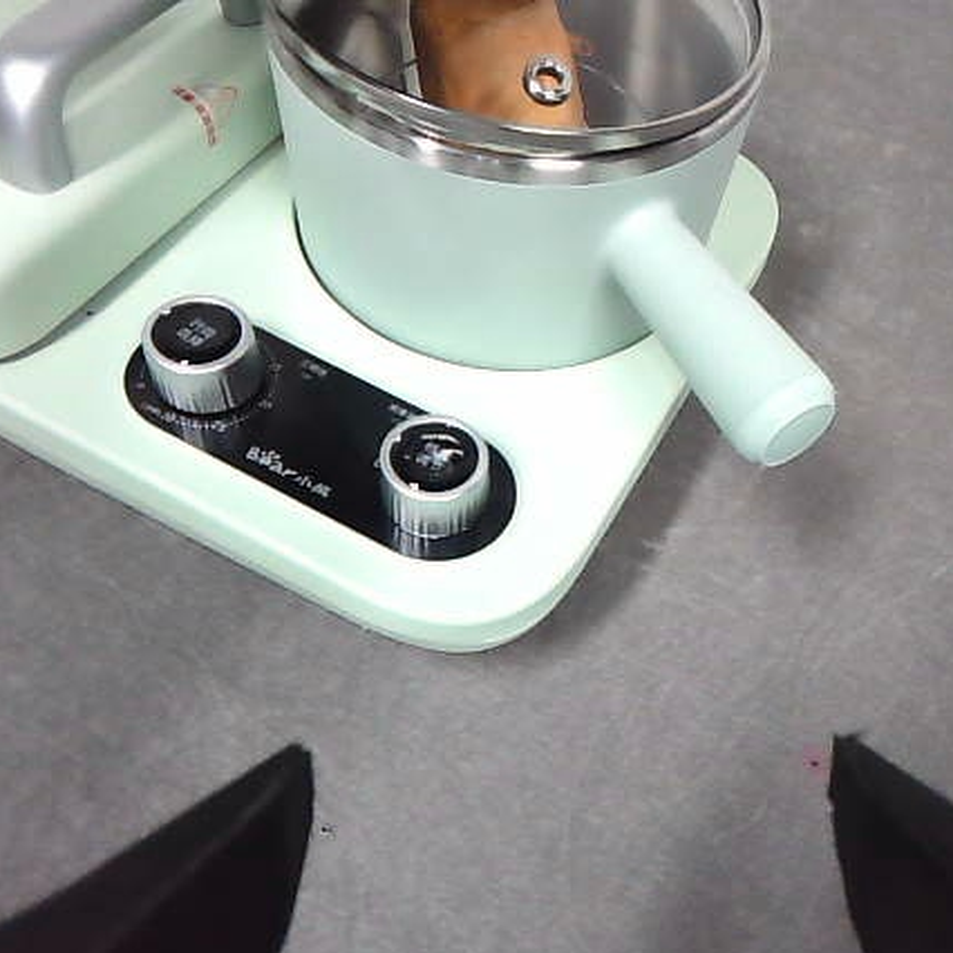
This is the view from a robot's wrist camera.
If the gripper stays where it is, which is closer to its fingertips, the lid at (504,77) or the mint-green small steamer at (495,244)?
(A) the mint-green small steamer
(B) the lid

(A) the mint-green small steamer

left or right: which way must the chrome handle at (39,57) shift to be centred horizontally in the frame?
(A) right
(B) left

(A) right

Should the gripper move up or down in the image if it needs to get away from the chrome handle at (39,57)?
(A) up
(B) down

(B) down

